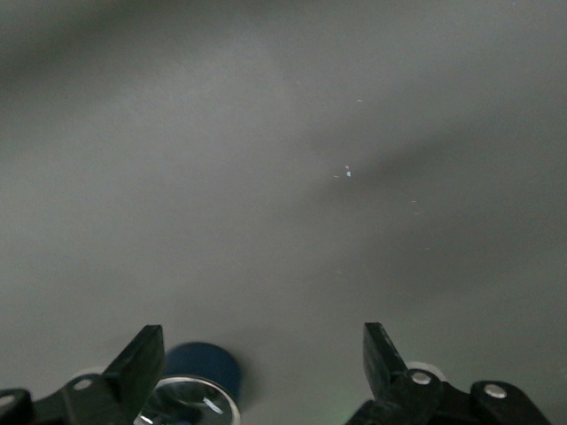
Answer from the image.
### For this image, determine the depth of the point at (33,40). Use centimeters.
approx. 44.7 cm

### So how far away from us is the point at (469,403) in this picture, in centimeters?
approx. 15.5 cm

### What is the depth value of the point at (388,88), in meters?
approx. 0.469 m

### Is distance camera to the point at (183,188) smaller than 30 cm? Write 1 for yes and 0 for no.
0

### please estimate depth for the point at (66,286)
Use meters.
approx. 0.576 m

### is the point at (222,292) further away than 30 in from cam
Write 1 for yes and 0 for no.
0

